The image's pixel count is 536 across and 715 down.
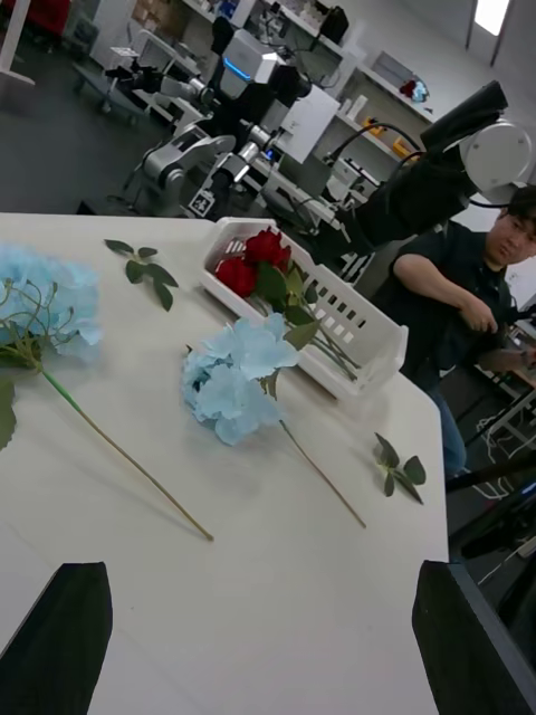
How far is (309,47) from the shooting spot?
5.192 m

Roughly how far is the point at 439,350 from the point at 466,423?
274.4cm

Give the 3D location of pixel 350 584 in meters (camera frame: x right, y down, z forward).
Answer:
(0.082, 0.221, 0.423)

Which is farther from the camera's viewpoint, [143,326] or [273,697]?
[143,326]

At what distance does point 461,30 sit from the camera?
477.4cm

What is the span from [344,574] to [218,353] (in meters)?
0.264

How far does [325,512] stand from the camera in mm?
488

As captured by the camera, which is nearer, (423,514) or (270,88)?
(423,514)

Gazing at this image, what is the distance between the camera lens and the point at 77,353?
43.9 cm

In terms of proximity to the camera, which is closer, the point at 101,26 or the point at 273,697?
the point at 273,697

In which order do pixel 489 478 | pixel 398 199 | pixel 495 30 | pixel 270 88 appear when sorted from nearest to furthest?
1. pixel 398 199
2. pixel 489 478
3. pixel 270 88
4. pixel 495 30

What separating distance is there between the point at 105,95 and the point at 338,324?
506.7cm

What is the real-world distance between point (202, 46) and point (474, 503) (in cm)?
612.7

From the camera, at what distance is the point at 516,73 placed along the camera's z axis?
476.1cm

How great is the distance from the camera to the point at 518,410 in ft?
13.432

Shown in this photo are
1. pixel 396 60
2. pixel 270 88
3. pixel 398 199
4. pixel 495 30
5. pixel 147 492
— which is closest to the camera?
pixel 147 492

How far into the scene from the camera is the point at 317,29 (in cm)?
507.9

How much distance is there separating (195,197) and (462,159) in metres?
1.630

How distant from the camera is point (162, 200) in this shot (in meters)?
2.166

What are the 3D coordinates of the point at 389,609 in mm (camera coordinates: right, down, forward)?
(122, 249, 429)

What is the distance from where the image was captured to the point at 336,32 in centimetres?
504.5

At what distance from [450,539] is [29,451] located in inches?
45.16

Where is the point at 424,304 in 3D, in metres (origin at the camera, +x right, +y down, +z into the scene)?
(0.509, -0.171, 1.398)
